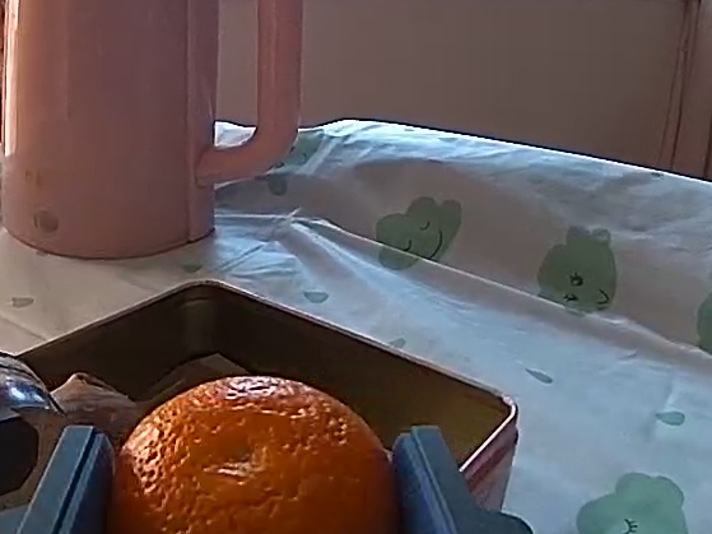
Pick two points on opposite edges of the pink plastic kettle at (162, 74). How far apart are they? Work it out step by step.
True size: about 17.3 cm
Opposite edges: (7, 70), (300, 78)
Size in pixels = sqrt((300 - 7)^2 + (78 - 70)^2) = 293 px
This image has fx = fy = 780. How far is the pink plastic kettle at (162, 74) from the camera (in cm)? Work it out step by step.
Depth = focal length * true size / size in pixels = 780 * 17.3 / 293 = 46.1 cm
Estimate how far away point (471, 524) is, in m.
0.09
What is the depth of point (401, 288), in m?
0.40
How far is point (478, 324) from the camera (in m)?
0.37
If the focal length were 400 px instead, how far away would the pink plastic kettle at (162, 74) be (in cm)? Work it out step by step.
Depth = focal length * true size / size in pixels = 400 * 17.3 / 293 = 23.6 cm
